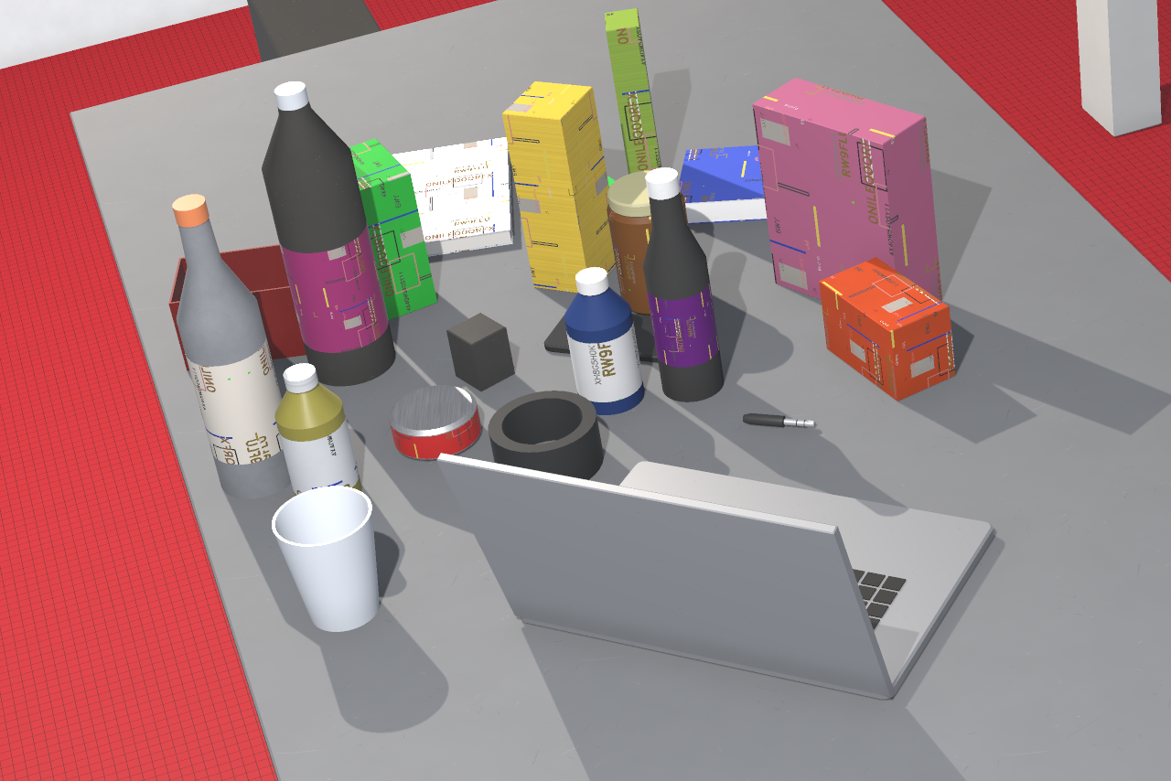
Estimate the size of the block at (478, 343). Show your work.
Physical span: about 7.0 cm
Edges: (473, 317), (488, 387)
Span in the image = sqrt((488 - 473)^2 + (387 - 317)^2) = 72 px
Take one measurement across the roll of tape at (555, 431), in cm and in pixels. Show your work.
Physical span: about 10.7 cm
Edges: (490, 419), (600, 440)
Span in the image = sqrt((600 - 490)^2 + (440 - 419)^2) = 112 px
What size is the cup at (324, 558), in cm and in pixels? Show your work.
Physical span: about 12.5 cm
Edges: (319, 488), (330, 631)
Span in the image = sqrt((330 - 319)^2 + (631 - 488)^2) = 143 px
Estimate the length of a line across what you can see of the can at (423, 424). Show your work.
Physical span: about 8.4 cm
Edges: (391, 432), (478, 412)
Span in the image = sqrt((478 - 391)^2 + (432 - 412)^2) = 89 px
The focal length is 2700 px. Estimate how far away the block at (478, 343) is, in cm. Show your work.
Distance = focal length * physical span / span in the image = 2700 * 7.0 / 72 = 262.5 cm
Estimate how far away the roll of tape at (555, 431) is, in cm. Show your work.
Distance = focal length * physical span / span in the image = 2700 * 10.7 / 112 = 257.9 cm
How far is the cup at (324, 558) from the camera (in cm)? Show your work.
Distance = focal length * physical span / span in the image = 2700 * 12.5 / 143 = 236.0 cm
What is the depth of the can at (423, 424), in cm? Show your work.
Distance = focal length * physical span / span in the image = 2700 * 8.4 / 89 = 254.8 cm
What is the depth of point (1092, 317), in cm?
260.0
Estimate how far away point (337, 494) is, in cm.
236.4
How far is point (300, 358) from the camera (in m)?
2.756
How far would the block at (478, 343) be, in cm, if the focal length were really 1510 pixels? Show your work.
Distance = focal length * physical span / span in the image = 1510 * 7.0 / 72 = 146.8 cm
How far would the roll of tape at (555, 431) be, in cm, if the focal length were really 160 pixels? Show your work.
Distance = focal length * physical span / span in the image = 160 * 10.7 / 112 = 15.3 cm
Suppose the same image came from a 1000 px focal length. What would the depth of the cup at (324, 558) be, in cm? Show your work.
Distance = focal length * physical span / span in the image = 1000 * 12.5 / 143 = 87.4 cm
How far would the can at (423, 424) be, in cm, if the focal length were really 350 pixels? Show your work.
Distance = focal length * physical span / span in the image = 350 * 8.4 / 89 = 33.0 cm
